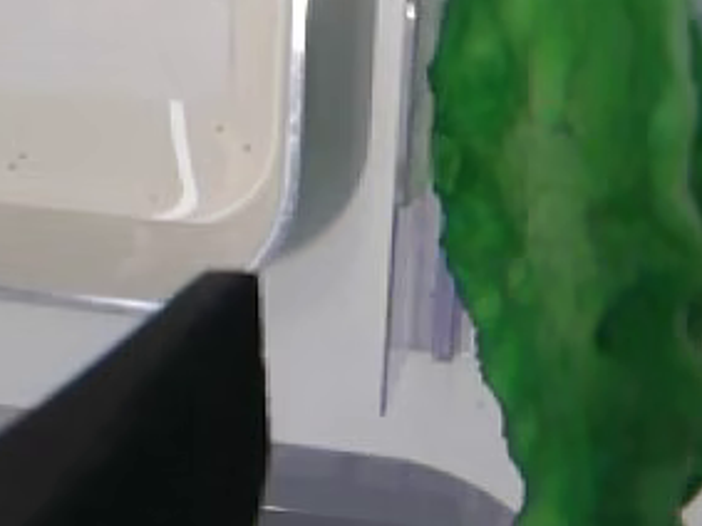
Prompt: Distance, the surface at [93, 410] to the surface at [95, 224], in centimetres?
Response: They're about 18 centimetres apart.

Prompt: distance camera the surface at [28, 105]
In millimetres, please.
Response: 268 millimetres from the camera.

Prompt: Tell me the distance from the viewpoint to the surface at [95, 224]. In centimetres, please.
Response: Around 27 centimetres.

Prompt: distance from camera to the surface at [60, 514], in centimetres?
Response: It's about 8 centimetres away.

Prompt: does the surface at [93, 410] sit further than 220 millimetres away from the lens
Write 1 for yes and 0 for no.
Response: 0

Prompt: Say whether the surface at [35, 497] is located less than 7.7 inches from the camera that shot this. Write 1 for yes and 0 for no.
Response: 1

